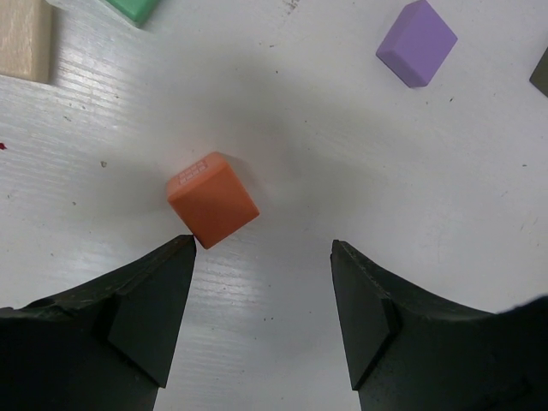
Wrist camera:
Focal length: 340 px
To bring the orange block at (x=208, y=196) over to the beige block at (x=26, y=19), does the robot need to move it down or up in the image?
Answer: up
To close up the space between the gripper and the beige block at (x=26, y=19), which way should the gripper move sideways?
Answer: left
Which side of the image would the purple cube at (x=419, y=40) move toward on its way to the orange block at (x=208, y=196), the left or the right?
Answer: left
